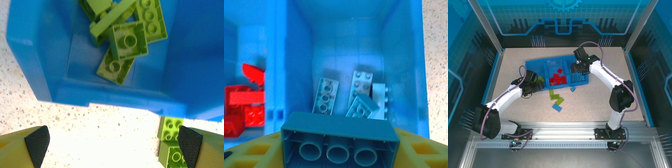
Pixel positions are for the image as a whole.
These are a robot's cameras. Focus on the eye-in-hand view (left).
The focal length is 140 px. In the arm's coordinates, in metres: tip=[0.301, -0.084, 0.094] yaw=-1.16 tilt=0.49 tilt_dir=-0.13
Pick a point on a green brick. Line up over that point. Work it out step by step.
Green brick: at (170, 130)
Where the gripper would land: (96, 106)
Offset right in the picture ≈ 0.102 m
Offset up in the picture ≈ -0.037 m
Picture right, in the arm's axes = (cos(yaw), sin(yaw)) = (cos(-1.16), sin(-1.16)) = (0.399, -0.917)
Picture up, in the arm's axes = (-sin(yaw), cos(yaw)) = (0.917, 0.399)
Move = offset right · picture right + offset up · picture up = 0.102 · (0.399, -0.917) + (-0.037) · (0.917, 0.399) = (0.007, -0.108) m
Target = tip + move = (0.301, -0.084) + (0.007, -0.108) = (0.308, -0.192) m
Distance to move = √(0.007² + (-0.108)²) = 0.108 m
Lined up already (within 0.02 m)? 0.108 ≥ 0.02, so no
